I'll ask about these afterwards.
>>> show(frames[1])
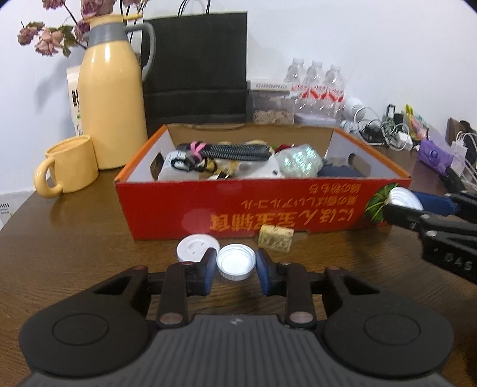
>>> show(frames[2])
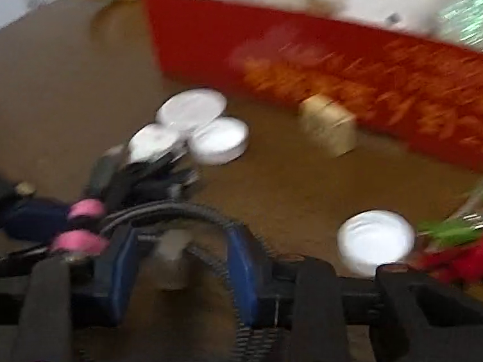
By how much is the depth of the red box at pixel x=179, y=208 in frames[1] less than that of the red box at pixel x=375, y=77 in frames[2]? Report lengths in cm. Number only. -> 3.1
